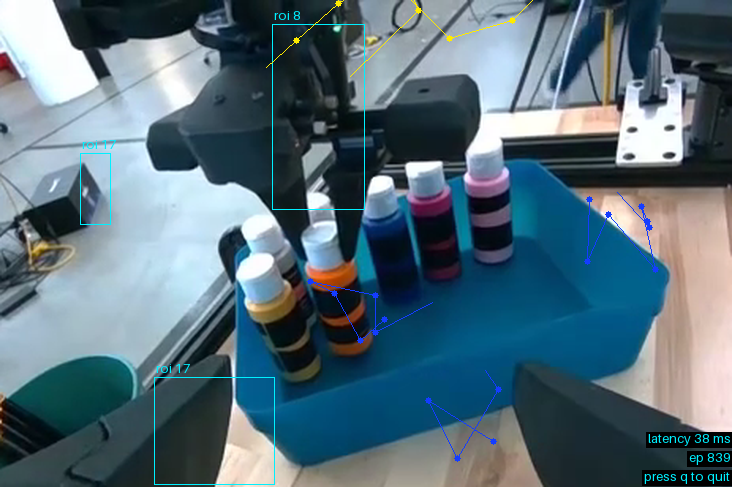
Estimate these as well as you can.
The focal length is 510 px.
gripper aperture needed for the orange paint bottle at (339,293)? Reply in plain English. From the image, the width of the orange paint bottle at (339,293) is estimated at 3.2 centimetres.
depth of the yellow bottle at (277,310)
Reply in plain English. The distance between the lens and the yellow bottle at (277,310) is 33.8 centimetres.
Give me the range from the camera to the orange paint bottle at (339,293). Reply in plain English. The orange paint bottle at (339,293) has a depth from the camera of 34.2 centimetres.
